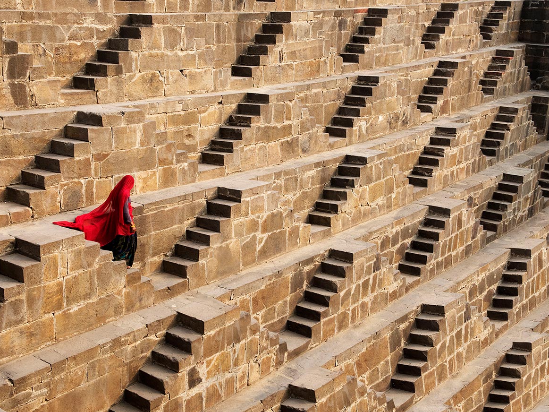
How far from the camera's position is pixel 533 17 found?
23.4 metres

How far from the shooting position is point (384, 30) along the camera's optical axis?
58.3 ft

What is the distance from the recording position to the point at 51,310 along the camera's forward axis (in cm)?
895

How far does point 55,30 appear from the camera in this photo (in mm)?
11445

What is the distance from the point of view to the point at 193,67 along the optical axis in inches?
517

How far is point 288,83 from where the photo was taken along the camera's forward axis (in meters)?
15.1

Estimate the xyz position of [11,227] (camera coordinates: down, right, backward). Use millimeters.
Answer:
(249, -2983, -9553)

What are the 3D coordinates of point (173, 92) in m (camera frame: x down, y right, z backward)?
(-1.73, -1.53, -12.90)

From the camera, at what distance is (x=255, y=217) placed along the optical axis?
11.9 m

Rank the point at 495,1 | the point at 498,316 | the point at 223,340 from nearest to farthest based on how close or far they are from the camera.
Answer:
the point at 223,340 < the point at 498,316 < the point at 495,1

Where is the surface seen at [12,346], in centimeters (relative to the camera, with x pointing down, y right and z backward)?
(142, -266, -856)

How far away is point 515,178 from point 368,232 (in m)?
5.36

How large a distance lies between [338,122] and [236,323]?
6362 mm

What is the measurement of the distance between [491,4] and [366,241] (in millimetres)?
11421

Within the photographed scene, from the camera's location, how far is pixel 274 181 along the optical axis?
13.0 meters

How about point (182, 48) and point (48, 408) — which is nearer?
point (48, 408)

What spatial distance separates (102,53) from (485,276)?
7.92 m

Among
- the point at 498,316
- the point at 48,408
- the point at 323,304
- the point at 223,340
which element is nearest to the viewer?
the point at 48,408

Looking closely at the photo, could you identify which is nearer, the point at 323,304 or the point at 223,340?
the point at 223,340

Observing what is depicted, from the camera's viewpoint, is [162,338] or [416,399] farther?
[416,399]

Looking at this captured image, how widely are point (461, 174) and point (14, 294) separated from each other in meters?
11.1

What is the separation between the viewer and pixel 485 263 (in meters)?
15.5

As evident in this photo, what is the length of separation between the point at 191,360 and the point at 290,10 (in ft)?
29.1
